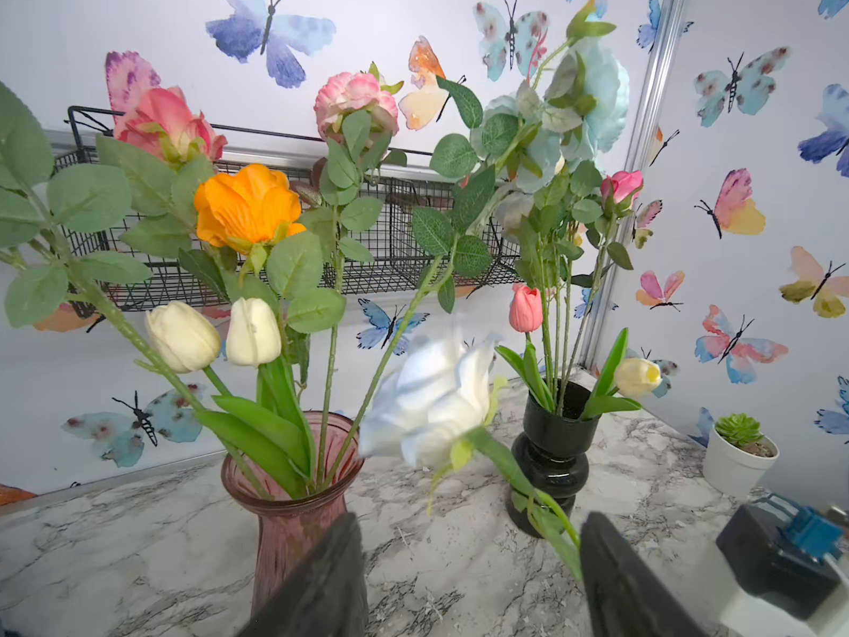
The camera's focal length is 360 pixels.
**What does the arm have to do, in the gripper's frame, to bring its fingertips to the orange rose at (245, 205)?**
Should be 16.2 centimeters to the left, 4.1 centimeters up and 21.2 centimeters forward.

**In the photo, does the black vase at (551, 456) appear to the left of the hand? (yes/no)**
No

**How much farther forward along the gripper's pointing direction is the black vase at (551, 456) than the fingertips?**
Something like 26.8 centimeters.

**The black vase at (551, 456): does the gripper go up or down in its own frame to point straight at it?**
To aim directly at the black vase at (551, 456), the end effector must shift, in its own frame, down.

